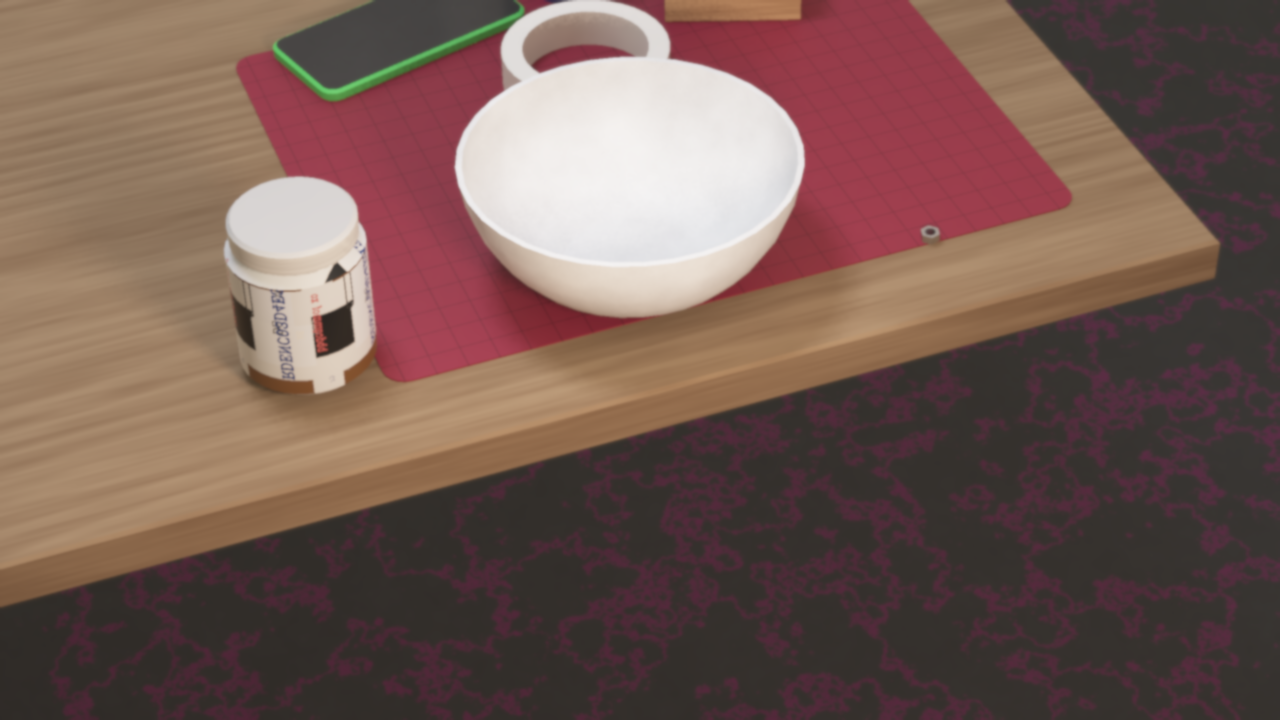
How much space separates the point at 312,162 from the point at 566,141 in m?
0.157

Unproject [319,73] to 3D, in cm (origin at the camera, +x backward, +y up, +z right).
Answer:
(-160.7, 17.2, -19.2)

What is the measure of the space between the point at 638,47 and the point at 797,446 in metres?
0.959

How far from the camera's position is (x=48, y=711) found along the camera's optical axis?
2.293 metres

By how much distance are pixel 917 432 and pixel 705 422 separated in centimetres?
20.2

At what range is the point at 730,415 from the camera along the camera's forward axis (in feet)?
8.410

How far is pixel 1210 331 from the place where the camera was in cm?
264.5

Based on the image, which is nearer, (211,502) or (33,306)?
(211,502)

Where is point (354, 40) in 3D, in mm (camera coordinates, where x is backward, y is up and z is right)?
(-1632, 195, -174)

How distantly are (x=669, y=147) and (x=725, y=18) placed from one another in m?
0.174

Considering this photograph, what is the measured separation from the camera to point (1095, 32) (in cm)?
304.1

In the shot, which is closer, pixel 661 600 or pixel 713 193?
pixel 713 193

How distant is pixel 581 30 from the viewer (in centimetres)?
163.3

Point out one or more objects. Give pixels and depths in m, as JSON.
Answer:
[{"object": "nut", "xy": [930, 235], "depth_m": 1.484}, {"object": "jar", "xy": [300, 286], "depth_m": 1.346}]

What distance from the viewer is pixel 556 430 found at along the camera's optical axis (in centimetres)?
139.1

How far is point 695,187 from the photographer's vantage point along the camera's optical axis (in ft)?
4.932

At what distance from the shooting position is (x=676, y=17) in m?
1.653

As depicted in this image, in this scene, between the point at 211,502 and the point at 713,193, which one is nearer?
the point at 211,502
